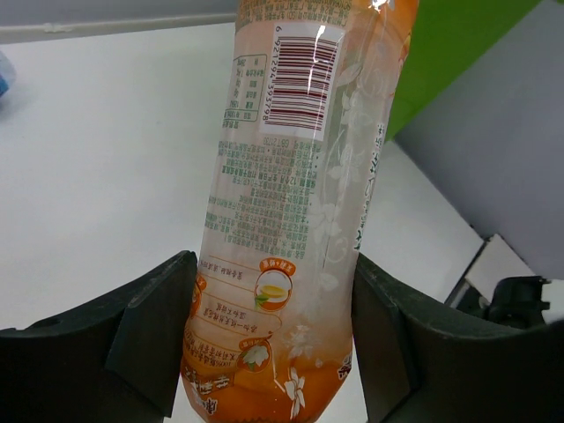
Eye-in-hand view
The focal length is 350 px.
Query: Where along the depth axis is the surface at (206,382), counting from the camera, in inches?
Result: 4.4 in.
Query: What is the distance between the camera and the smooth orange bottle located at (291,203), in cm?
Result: 10.9 cm.
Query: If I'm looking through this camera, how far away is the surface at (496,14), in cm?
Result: 40.4 cm.
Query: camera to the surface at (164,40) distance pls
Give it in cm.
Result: 62.0 cm.
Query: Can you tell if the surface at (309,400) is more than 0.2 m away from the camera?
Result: No.
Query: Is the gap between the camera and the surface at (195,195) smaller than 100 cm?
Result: Yes.
